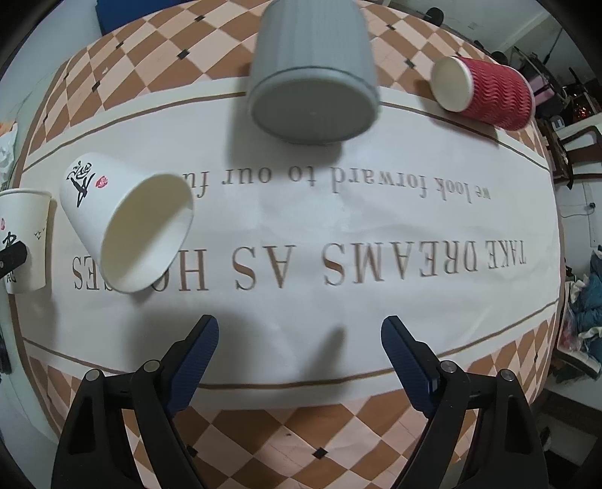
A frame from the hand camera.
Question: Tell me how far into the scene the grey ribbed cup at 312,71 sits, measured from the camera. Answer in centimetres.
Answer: Approximately 7.8 cm.

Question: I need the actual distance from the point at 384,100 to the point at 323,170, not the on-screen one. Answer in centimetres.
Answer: That's roughly 9.2 cm.

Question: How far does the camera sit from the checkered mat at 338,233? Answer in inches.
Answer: That's 5.7 in.

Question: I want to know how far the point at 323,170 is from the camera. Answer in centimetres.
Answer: Its depth is about 14.4 cm.

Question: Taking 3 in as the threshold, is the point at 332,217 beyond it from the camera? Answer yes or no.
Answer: yes

